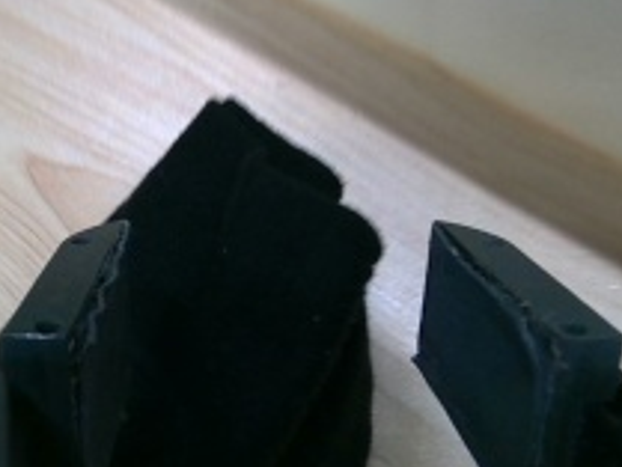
Can the camera see the cloth right now? Answer yes or no. -> yes
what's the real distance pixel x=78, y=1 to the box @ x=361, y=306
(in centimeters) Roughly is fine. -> can't see any box
